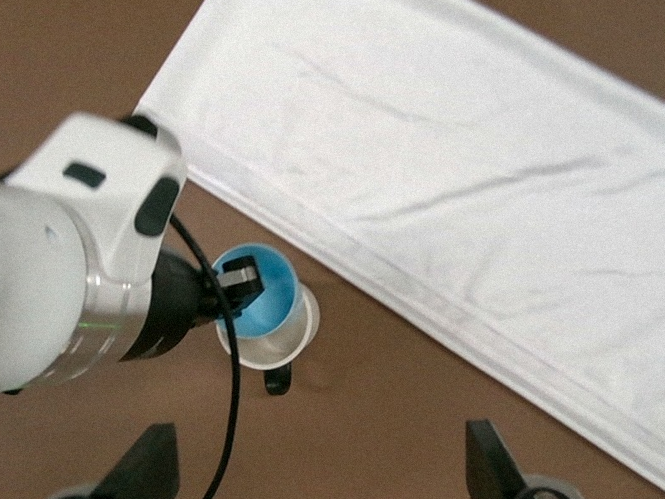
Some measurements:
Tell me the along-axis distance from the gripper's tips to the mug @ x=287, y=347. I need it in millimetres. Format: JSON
{"answer_mm": 308}
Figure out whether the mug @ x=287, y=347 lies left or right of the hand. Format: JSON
{"answer": "left"}
